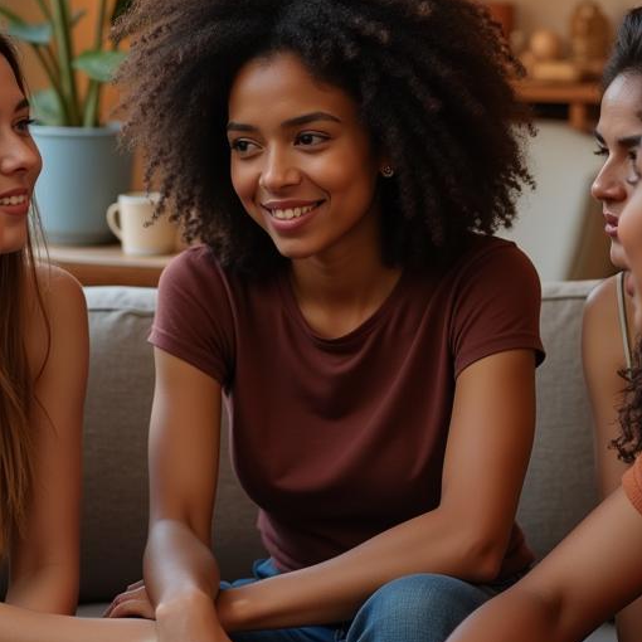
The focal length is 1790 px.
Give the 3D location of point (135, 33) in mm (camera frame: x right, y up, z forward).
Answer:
(-228, 352, 2208)

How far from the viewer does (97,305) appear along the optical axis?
8.05 ft

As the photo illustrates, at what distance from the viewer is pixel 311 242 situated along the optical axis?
6.46 ft

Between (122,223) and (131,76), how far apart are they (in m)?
1.29

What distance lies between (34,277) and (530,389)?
561mm

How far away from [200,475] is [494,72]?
57cm

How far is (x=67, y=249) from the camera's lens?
11.8ft

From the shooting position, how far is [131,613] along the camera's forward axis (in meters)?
1.90

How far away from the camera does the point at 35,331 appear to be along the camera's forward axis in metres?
1.98

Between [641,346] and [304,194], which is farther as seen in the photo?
[304,194]

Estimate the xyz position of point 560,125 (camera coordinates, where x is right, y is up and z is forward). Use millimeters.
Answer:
(611, 499, 4631)

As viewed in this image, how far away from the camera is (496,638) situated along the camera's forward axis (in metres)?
1.55

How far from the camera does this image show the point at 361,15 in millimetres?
1987

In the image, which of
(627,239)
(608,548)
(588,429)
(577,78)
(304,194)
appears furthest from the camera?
(577,78)

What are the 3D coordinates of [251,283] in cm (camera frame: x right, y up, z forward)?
(-8, 4, 209)

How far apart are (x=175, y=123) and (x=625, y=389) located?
2.25 feet

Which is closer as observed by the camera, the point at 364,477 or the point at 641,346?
the point at 641,346

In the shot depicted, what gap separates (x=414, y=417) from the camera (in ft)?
6.53

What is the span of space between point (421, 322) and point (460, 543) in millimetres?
271

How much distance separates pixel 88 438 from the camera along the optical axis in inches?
93.6

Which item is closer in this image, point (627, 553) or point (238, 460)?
point (627, 553)

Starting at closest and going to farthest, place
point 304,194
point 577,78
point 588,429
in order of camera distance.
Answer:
point 304,194
point 588,429
point 577,78

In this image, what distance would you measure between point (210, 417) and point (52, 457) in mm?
191
